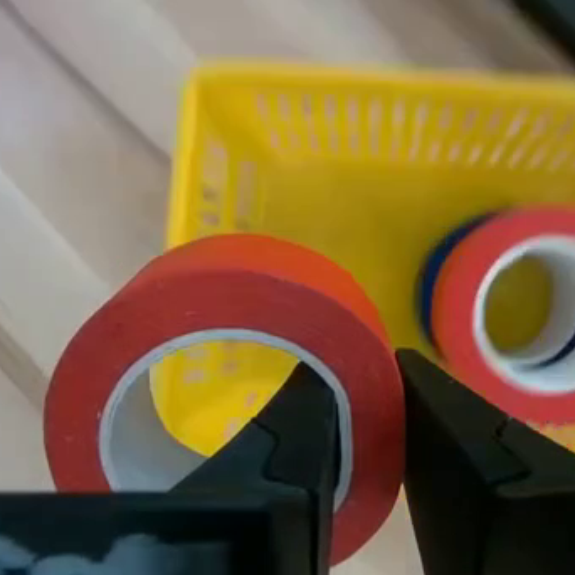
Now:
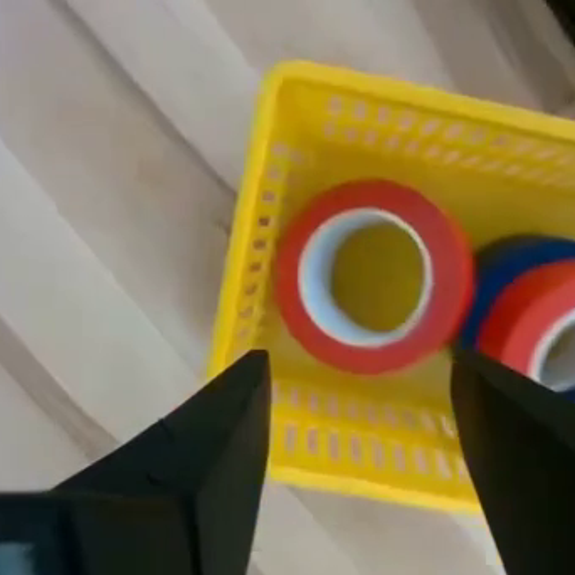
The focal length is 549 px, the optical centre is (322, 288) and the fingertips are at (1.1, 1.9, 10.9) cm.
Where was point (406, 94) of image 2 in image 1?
[330, 74]
